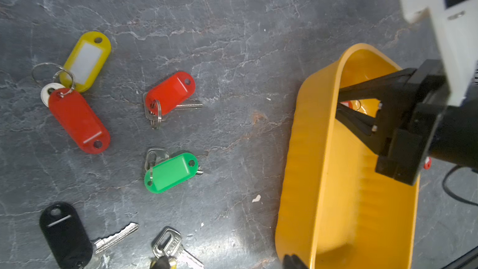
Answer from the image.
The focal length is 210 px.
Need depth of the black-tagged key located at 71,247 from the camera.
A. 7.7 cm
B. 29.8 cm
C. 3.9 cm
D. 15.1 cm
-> D.
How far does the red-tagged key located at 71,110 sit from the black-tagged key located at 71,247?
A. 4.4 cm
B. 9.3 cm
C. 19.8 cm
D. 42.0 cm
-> B.
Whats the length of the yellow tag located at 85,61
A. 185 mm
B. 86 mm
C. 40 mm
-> C.
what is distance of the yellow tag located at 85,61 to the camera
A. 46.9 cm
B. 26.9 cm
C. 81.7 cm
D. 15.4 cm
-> D.
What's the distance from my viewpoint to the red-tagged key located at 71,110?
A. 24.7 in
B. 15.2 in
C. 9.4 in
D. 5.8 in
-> D.
